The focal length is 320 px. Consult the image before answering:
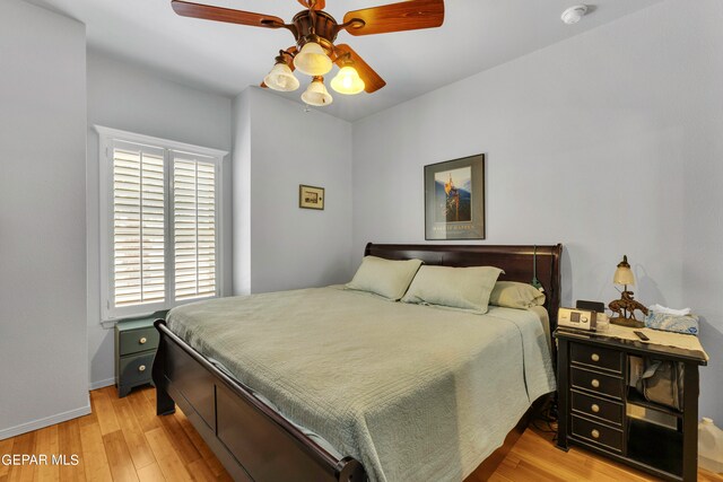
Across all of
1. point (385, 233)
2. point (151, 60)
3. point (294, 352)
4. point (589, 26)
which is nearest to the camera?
point (294, 352)

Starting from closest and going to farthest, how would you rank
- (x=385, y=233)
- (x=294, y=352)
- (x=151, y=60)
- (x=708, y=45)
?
1. (x=294, y=352)
2. (x=708, y=45)
3. (x=151, y=60)
4. (x=385, y=233)

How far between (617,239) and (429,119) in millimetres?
2012

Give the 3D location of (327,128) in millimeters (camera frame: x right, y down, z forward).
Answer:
(-437, -1433, 4000)

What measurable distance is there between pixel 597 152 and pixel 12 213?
4.09 m

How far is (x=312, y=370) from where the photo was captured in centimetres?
125

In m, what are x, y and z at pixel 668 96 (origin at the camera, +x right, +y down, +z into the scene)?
(1.99, -0.94, 2.05)

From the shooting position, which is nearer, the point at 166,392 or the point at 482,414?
the point at 482,414

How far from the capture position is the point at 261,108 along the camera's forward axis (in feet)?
11.0

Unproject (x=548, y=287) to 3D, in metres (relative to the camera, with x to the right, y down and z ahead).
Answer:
(1.45, 0.36, 2.45)

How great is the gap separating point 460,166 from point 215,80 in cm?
259

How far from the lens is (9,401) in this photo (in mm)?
2088

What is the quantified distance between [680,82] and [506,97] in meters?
1.10

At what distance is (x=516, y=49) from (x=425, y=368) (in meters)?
2.65

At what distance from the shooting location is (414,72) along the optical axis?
9.67 ft

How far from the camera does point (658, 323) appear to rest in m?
1.92

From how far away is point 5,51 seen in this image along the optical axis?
2.09 metres

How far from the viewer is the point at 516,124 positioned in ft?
8.89

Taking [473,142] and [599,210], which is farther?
[473,142]

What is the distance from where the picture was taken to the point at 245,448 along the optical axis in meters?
1.38

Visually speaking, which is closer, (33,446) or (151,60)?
(33,446)

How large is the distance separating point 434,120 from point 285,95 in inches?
65.2

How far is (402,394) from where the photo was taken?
1.12m
